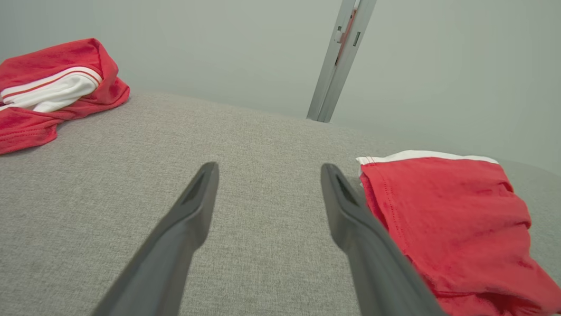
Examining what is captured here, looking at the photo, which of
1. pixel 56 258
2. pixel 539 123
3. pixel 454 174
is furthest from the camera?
pixel 539 123

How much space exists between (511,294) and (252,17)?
0.677 m

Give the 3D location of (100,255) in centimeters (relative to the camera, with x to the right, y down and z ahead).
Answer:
(-13.3, 7.2, 18.0)

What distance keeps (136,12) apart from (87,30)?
15.1cm

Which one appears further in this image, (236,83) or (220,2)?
(236,83)

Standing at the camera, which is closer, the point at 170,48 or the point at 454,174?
the point at 454,174

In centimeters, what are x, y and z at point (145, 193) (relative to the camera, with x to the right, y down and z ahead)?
(-12.5, 3.3, 23.2)

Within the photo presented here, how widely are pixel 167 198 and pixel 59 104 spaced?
193 millimetres

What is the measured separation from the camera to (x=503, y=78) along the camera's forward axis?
0.737 m

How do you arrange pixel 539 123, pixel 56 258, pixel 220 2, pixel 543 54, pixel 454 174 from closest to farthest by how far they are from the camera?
pixel 56 258 → pixel 454 174 → pixel 220 2 → pixel 543 54 → pixel 539 123

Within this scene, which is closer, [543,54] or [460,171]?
[460,171]

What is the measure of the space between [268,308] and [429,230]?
0.150m

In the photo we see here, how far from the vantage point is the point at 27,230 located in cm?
17.9

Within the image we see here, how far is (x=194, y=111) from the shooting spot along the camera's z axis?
1.289 feet

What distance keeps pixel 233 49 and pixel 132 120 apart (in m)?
0.425

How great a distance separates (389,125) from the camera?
0.813m

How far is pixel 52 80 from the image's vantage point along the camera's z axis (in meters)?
0.286

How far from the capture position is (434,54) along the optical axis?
0.698 metres

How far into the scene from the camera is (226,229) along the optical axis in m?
0.222

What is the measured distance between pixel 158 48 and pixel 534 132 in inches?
45.86

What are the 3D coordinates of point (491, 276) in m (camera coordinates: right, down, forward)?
(0.172, 0.097, 0.214)

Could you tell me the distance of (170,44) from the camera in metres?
0.658

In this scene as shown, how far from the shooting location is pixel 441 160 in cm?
28.0
